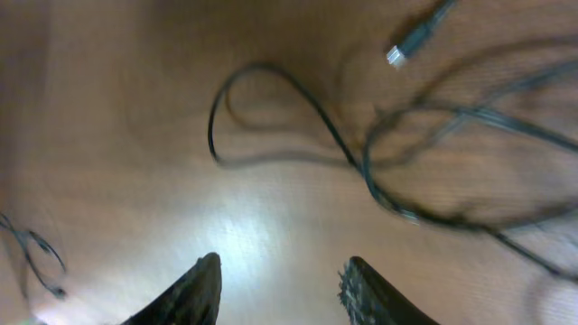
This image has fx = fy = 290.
1. Does the plug at (397, 54) sit beyond the 400 mm mark from the camera? Reply YES or NO.
NO
2. What's the distance to point (34, 246) from the camera position?
Point (34, 246) sits about 594 mm away.
3. I'd like to know the distance between the plug at (397, 54) and point (271, 203).
Straight line: 135 mm.
4. Quick sanity check: point (365, 115) more than 300 mm out from the camera? Reply YES or NO.
NO
5. depth of point (555, 153)
It's 131 mm away.
6. Range to point (13, 182)?
Its depth is about 567 mm.
7. In this picture, how far from the camera is point (271, 203)?
The depth is 227 mm.
